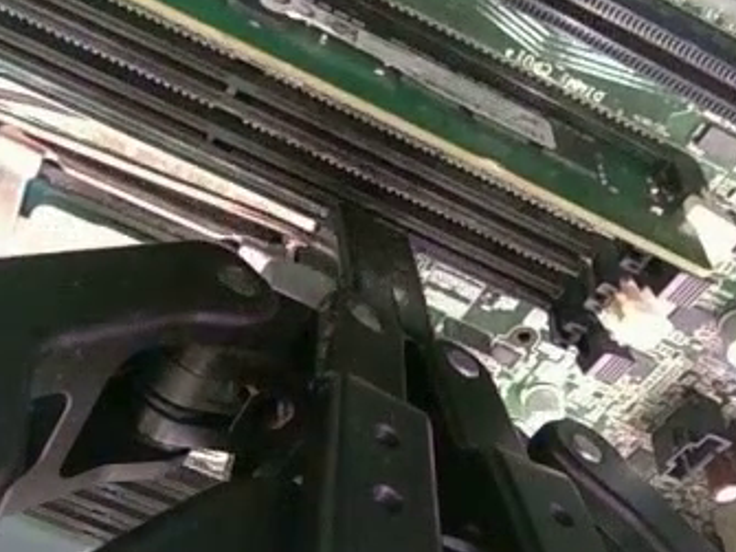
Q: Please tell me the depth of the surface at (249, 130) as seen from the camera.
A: Approx. 15.6 centimeters
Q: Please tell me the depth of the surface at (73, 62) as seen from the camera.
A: Approx. 14.8 centimeters
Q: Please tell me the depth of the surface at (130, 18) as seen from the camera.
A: Approx. 14.5 centimeters
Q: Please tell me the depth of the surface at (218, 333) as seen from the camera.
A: Approx. 10.6 centimeters
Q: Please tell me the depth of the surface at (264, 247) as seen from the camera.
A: Approx. 16.7 centimeters
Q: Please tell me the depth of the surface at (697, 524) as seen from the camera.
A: Approx. 20.7 centimeters
